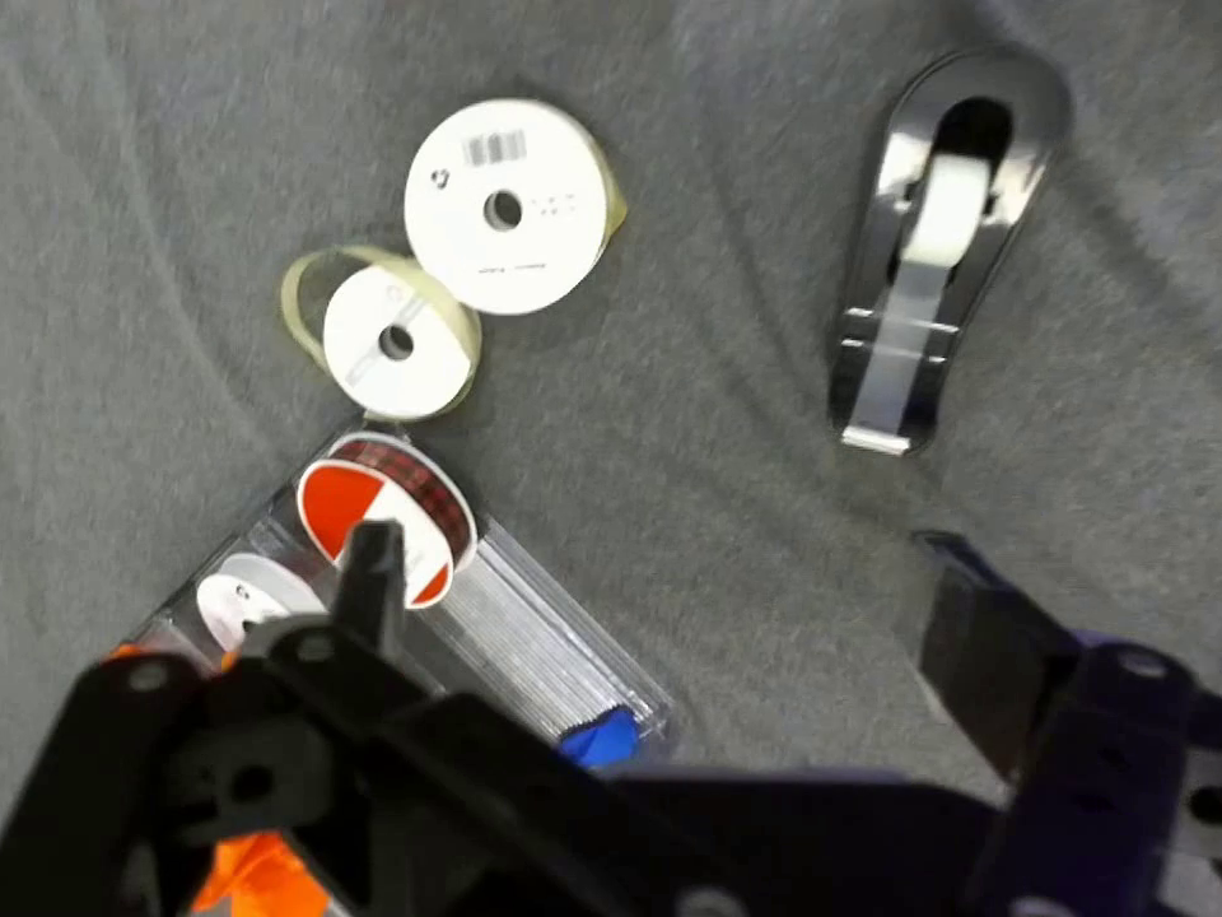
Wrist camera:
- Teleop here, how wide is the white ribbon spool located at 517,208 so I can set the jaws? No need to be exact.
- 102 mm.
